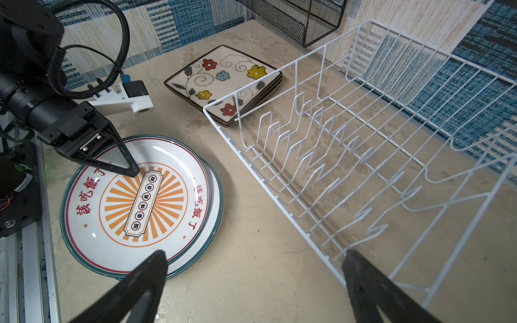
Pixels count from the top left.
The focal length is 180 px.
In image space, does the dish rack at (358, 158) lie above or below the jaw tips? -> The dish rack at (358, 158) appears above the jaw tips in the photo.
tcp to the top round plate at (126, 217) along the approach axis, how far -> Ignoring sideways offset, the top round plate at (126, 217) is ahead of the fingertips along the tool axis by 17.1 cm.
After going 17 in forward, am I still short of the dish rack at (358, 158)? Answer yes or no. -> no
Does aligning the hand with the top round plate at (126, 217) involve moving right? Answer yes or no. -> no
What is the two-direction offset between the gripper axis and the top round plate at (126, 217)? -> The in-plane displacement from the gripper axis to the top round plate at (126, 217) amounts to 22.1 cm left and 13.1 cm down.
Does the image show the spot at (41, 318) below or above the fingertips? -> The spot at (41, 318) appears below the fingertips in the image.
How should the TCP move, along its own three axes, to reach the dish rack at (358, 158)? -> Measured from the fingertips in the end effector's frame, the dish rack at (358, 158) lies 20.9 cm right, 7.7 cm down and 27.6 cm forward.
